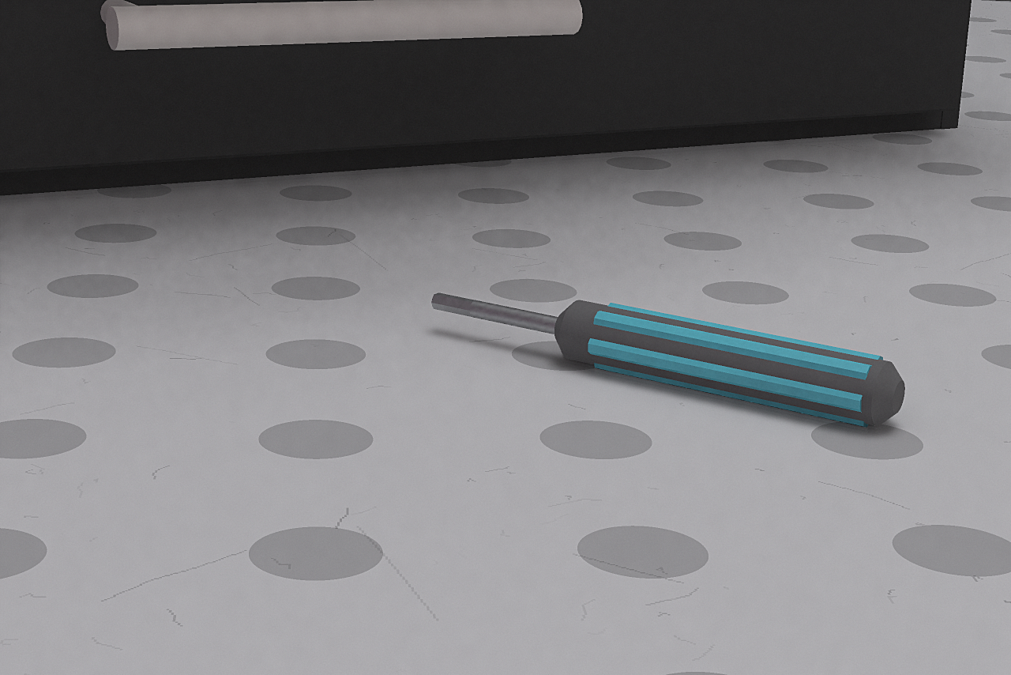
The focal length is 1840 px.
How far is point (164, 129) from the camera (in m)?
0.511
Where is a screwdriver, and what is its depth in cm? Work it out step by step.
Pixel: (712, 358)
Edges: (661, 382), (674, 315)
Span in pixels = √((674 − 661)² + (382 − 315)²) = 68 px
Physical span ≈ 1.4 cm
Distance from the camera = focal length × physical span / span in pixels = 1840 × 1.4 / 68 = 37.9 cm
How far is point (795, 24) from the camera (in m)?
0.606
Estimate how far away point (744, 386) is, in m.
0.356
